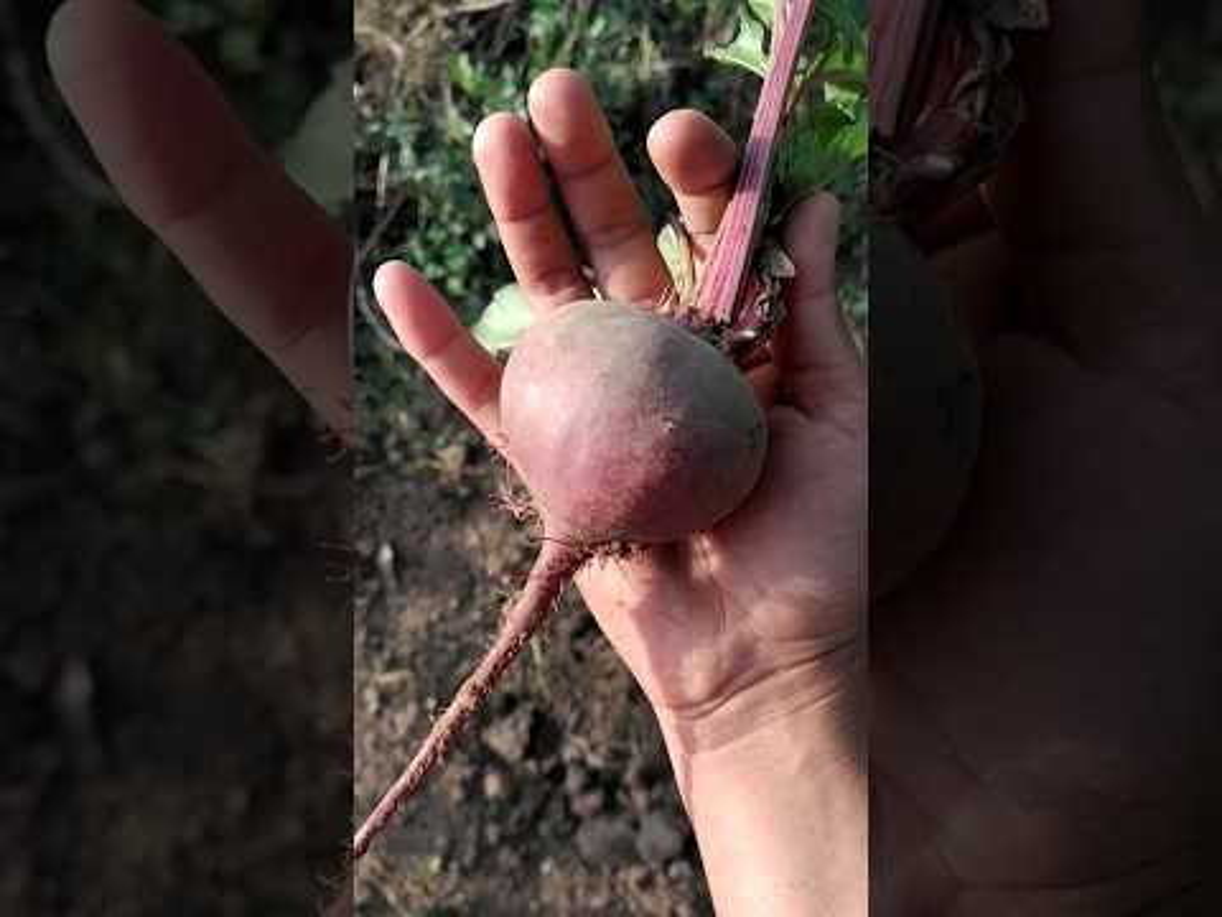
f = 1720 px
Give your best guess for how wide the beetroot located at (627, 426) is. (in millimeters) 70 mm
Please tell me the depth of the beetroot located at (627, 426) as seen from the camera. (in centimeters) 43.6 cm
